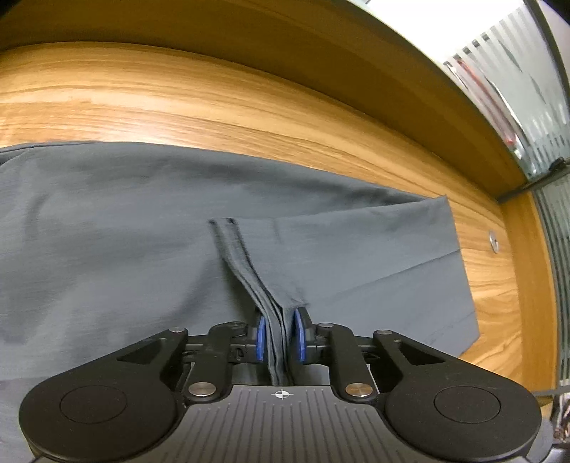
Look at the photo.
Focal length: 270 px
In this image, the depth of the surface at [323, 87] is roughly 30.0 cm.
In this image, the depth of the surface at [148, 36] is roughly 19.0 cm.
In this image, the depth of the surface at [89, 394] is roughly 4.4 cm.
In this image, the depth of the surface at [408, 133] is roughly 38.1 cm.
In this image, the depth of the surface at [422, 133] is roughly 38.1 cm.
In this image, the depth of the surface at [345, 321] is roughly 19.4 cm.
